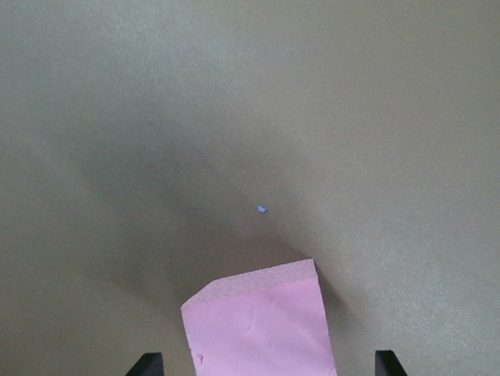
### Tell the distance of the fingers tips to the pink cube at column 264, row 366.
approx 13 mm

